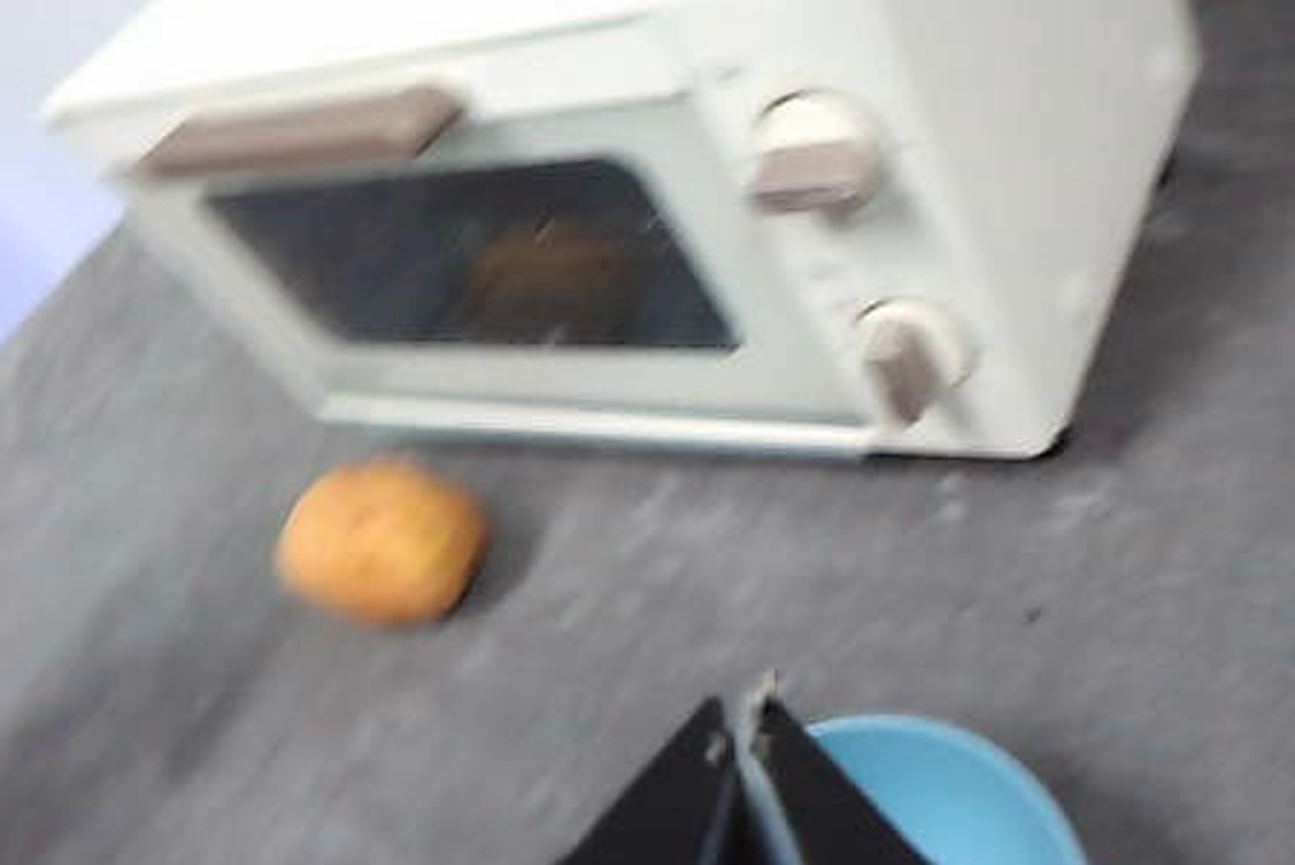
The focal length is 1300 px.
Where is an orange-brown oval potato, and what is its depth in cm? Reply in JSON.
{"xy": [380, 542], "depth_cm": 48.8}
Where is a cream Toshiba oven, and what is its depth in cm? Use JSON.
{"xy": [732, 120], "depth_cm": 35.1}
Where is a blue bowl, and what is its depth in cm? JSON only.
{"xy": [952, 788], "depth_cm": 34.4}
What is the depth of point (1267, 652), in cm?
37.1
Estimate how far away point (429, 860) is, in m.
0.444
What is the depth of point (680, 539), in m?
0.498
